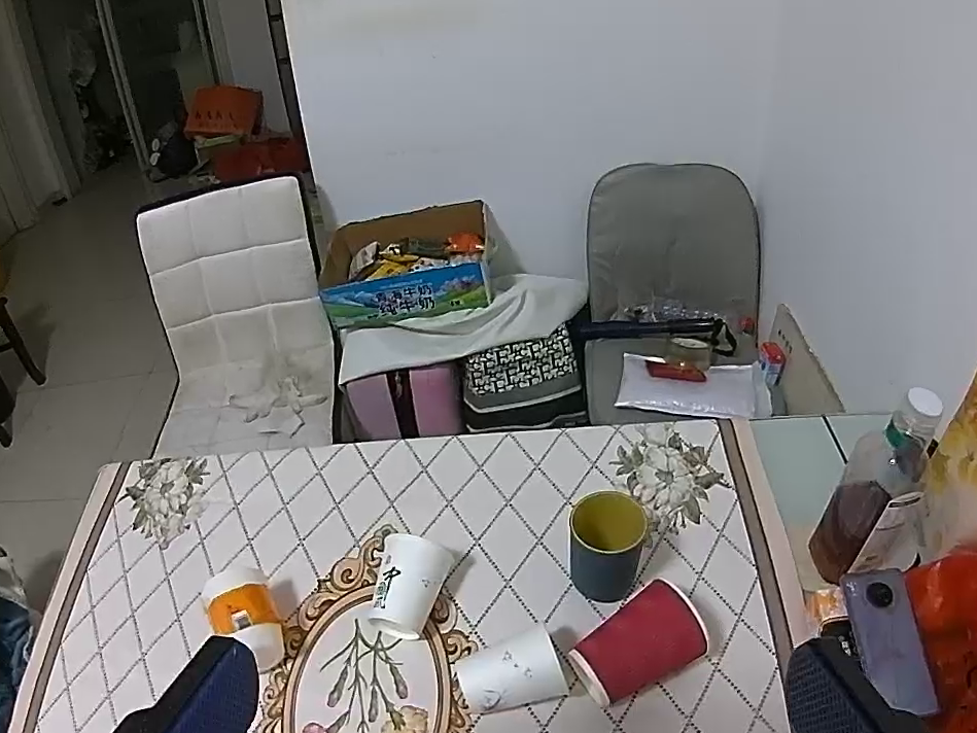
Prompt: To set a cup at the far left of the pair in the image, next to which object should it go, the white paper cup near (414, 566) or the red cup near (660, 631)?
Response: the white paper cup

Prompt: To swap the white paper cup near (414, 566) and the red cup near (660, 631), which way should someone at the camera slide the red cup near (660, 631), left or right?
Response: left

